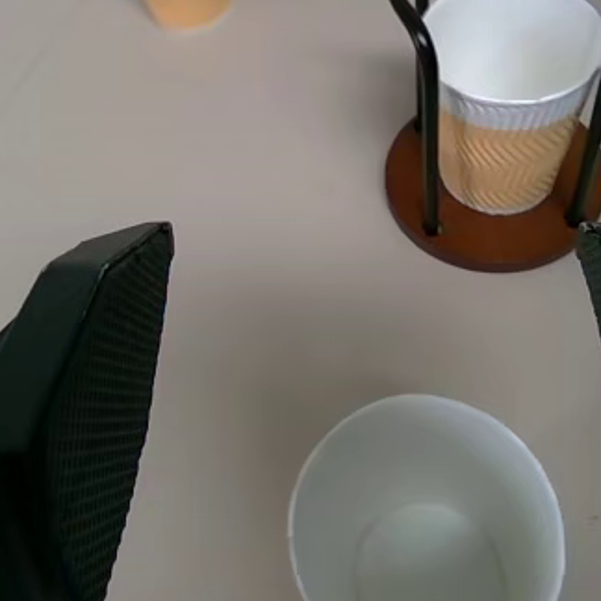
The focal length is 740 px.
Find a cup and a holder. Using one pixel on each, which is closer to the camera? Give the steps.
Cup: pixel (427, 527), depth ≈ 26.9 cm
Holder: pixel (472, 240), depth ≈ 33.7 cm
Compare the depths: 26.9 < 33.7
Answer: cup
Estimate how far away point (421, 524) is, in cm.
27.0
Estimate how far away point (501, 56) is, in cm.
30.9
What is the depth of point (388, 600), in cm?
26.2
